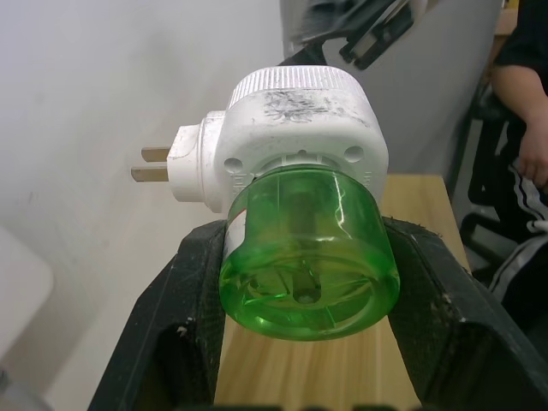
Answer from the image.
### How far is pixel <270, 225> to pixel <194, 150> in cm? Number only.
4.7

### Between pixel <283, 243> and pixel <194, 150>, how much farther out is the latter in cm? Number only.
3.8

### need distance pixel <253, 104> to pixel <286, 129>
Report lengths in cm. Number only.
1.4

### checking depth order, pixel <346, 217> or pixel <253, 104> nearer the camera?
pixel <346, 217>

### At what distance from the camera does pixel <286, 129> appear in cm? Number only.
8.6

